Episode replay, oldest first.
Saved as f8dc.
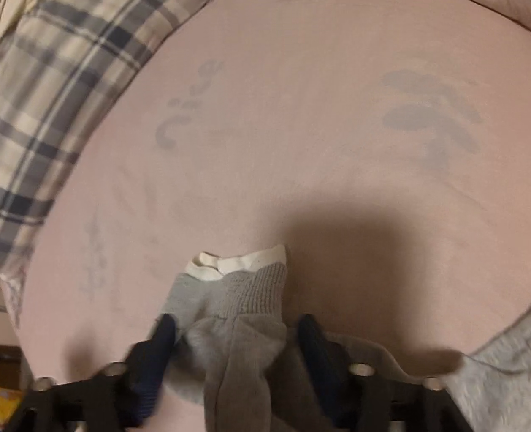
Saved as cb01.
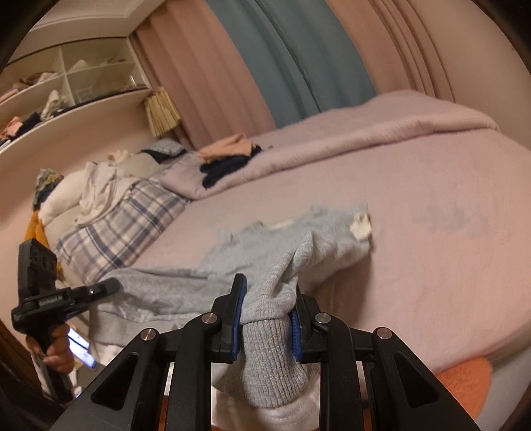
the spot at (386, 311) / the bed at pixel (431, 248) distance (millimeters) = 126
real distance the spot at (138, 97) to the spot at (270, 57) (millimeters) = 1202
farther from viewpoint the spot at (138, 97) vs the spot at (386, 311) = spot at (138, 97)
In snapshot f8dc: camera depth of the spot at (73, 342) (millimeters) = 195
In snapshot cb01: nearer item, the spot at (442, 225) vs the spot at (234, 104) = spot at (442, 225)
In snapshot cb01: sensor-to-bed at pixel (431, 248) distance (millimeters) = 230
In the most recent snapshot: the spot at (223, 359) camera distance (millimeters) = 63
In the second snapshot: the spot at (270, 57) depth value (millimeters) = 1097
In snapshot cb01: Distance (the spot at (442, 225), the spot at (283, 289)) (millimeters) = 324
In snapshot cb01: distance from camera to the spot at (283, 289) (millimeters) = 98
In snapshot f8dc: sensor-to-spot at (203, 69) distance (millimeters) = 264
